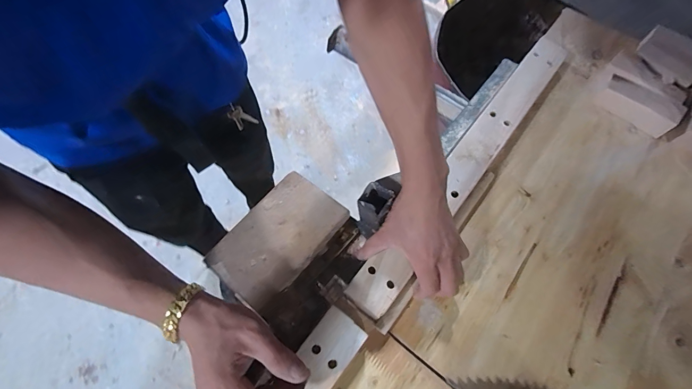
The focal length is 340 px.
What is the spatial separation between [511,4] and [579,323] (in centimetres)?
120.4

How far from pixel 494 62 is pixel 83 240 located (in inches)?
60.71

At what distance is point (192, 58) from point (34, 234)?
0.790 ft

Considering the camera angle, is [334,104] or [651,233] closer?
[651,233]

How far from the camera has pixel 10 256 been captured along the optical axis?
259mm

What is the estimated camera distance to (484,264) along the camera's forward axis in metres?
0.42

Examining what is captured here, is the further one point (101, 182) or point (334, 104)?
point (334, 104)

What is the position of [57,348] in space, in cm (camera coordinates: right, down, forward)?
(-87.3, 46.5, 102.1)

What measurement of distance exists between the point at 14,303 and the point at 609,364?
4.878 ft

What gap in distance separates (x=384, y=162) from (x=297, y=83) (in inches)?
21.55

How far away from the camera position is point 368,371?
374 millimetres

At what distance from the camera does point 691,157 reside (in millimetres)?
498

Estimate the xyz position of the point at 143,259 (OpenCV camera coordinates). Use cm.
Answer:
(-18.0, 5.7, 30.0)

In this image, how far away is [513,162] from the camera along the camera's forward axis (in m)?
0.49

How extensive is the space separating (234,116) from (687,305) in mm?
652

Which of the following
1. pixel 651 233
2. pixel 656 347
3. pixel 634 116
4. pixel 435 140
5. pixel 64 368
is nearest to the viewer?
pixel 435 140

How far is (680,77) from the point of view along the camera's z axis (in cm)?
53.0

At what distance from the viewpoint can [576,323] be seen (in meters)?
0.40

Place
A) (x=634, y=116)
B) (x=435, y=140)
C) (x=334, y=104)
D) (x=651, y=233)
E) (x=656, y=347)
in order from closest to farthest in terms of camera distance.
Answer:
(x=435, y=140), (x=656, y=347), (x=651, y=233), (x=634, y=116), (x=334, y=104)

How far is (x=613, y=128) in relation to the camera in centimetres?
51.8

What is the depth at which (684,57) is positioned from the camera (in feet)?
1.81

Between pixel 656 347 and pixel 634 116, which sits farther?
pixel 634 116

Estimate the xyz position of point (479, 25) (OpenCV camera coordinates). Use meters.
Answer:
(0.545, -0.693, 1.384)
